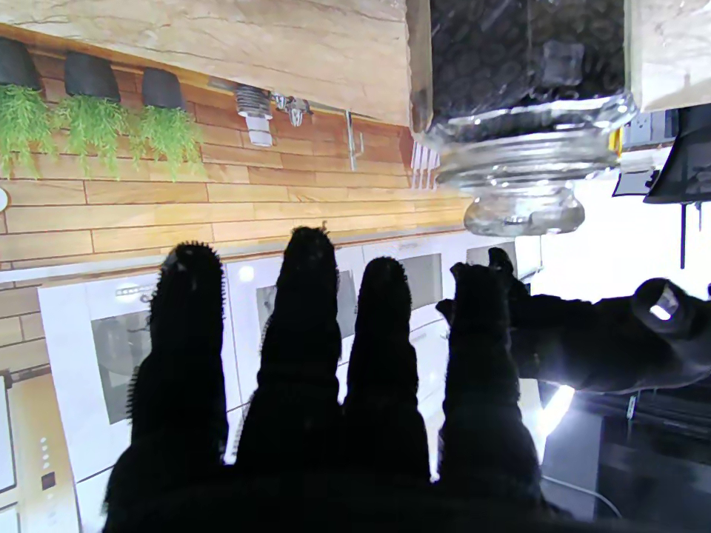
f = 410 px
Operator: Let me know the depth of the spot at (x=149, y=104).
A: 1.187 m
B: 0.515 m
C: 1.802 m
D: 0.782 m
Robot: B: 0.515 m
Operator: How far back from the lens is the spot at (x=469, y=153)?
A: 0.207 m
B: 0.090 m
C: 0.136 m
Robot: A: 0.207 m
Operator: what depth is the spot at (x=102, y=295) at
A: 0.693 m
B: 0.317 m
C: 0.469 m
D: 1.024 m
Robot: C: 0.469 m
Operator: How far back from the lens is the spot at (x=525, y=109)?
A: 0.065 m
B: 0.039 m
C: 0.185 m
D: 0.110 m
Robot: C: 0.185 m
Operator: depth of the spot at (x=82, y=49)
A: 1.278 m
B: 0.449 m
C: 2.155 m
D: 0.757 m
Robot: B: 0.449 m
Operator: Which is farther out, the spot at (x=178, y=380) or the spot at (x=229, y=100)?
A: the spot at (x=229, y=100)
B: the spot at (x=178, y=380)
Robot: A: the spot at (x=229, y=100)
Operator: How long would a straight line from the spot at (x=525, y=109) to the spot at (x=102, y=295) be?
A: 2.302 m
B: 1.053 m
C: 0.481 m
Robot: C: 0.481 m
